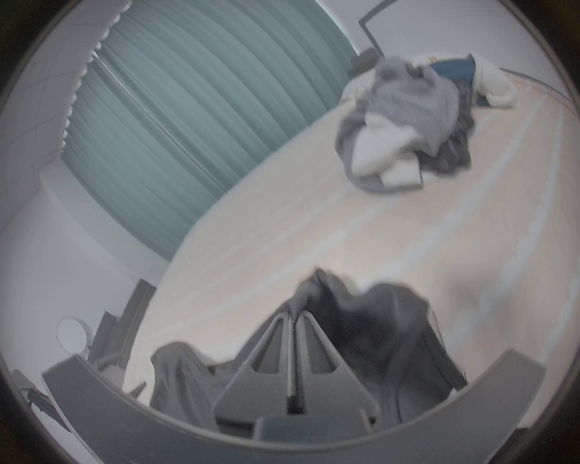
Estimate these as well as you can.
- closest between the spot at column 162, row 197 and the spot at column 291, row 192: The spot at column 291, row 192.
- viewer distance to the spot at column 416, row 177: 147 millimetres.
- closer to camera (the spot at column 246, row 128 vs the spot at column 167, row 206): The spot at column 246, row 128.
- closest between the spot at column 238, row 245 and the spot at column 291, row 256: The spot at column 291, row 256.
